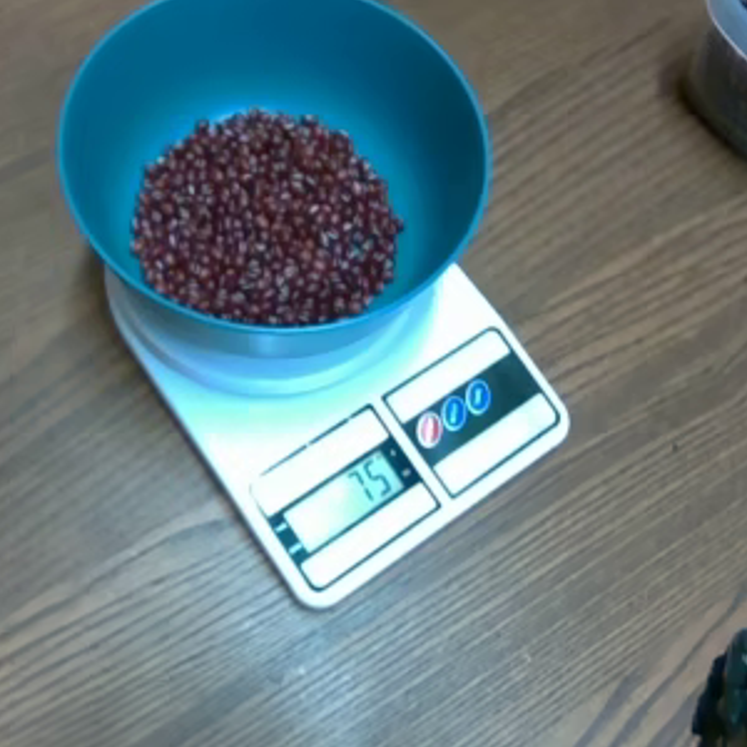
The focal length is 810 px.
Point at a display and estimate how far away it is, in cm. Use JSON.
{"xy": [364, 486], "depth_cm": 35.2}
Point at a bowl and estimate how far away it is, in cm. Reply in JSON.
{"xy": [275, 43], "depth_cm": 36.0}
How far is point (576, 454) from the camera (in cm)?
38.7
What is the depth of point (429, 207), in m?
0.35
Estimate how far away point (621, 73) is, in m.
0.48
